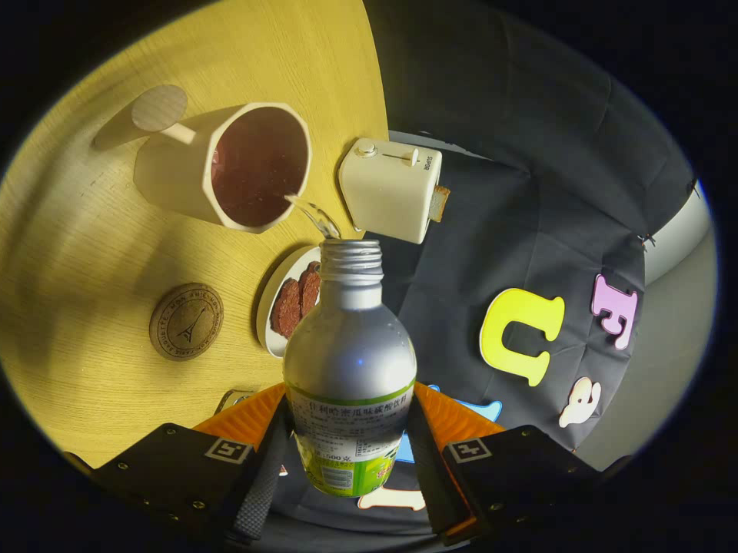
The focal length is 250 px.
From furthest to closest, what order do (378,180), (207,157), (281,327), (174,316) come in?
(378,180)
(281,327)
(174,316)
(207,157)

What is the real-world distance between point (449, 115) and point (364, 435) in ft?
3.222

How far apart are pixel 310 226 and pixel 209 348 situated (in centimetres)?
23.9

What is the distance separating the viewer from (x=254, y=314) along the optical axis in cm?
27.9

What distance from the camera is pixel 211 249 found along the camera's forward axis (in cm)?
19.4

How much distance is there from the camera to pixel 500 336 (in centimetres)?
62.9

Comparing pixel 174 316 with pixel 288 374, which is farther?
pixel 174 316

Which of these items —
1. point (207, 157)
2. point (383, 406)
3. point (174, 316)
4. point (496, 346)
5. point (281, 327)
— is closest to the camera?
point (207, 157)

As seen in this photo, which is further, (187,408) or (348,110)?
(348,110)

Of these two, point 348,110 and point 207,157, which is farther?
point 348,110

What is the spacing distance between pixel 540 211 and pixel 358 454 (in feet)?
3.211

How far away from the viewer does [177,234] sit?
0.502ft

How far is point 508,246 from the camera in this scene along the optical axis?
0.706m

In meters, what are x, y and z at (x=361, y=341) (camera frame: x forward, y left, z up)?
(0.092, 0.003, -0.028)

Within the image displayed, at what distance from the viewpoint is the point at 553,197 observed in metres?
0.754

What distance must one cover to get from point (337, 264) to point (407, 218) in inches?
14.09

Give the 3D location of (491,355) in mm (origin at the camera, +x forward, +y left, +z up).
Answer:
(616, -348, -247)

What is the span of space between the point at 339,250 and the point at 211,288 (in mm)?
174

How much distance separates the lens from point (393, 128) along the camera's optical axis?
2.738ft

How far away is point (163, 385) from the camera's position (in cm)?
15.3

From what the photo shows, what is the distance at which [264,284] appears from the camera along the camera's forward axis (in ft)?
0.942

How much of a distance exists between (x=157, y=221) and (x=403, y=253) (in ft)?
2.073

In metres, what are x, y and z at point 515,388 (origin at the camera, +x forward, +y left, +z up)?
(0.581, -0.440, -0.368)
